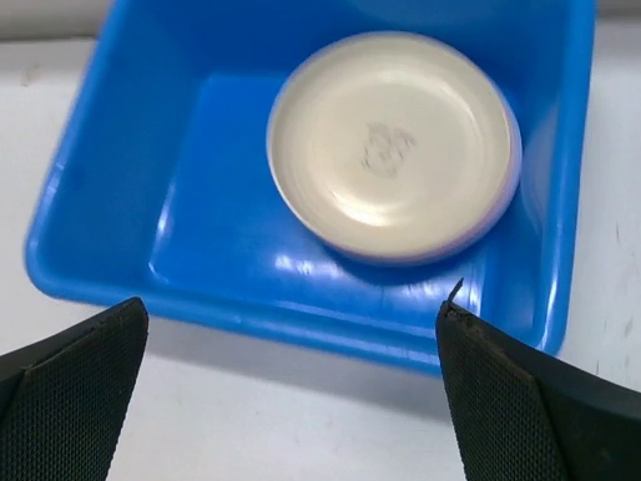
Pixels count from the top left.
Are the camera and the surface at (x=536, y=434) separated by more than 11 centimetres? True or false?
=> false
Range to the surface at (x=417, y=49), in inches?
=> 16.4
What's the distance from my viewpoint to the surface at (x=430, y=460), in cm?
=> 38.8
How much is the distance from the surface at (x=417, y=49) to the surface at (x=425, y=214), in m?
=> 0.142
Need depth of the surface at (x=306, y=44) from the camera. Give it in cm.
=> 47.4
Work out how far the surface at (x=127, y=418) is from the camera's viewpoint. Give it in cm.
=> 44.9
